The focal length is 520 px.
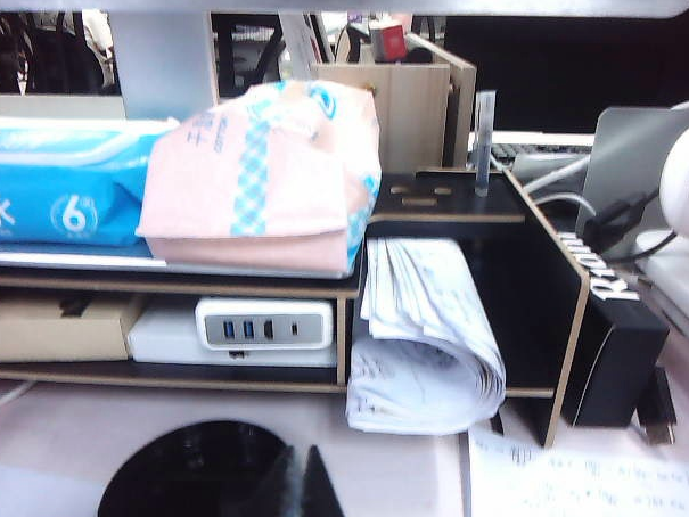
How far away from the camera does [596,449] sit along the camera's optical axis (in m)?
0.33

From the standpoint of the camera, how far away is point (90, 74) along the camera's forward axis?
2.84 meters

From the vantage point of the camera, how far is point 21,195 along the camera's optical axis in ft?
0.93

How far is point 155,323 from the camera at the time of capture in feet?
1.09

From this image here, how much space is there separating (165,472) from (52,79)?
3.13 m

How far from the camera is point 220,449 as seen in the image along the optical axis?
312 mm

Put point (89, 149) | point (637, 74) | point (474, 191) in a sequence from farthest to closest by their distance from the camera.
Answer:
1. point (637, 74)
2. point (474, 191)
3. point (89, 149)

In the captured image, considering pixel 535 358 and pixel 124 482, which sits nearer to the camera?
pixel 124 482

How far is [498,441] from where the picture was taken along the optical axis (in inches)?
13.13

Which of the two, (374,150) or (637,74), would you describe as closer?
(374,150)

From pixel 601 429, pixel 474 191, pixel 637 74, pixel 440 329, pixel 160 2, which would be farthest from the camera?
pixel 637 74

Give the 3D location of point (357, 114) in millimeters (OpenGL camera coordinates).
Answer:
(9, 102, -364)

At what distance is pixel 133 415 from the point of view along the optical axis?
351mm

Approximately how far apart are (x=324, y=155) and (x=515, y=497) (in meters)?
0.22

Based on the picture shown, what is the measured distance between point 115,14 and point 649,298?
1.597 feet

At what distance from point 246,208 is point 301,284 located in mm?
56

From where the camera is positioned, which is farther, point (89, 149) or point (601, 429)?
point (601, 429)

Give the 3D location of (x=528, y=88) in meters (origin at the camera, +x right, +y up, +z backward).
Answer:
(0.245, 0.226, -0.682)

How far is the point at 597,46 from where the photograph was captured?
64.4 cm

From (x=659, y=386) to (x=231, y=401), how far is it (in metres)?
0.28

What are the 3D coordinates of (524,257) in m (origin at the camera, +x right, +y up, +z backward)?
(0.128, 0.000, -0.367)

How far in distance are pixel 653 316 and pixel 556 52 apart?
0.46m

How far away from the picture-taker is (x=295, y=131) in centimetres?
29.1
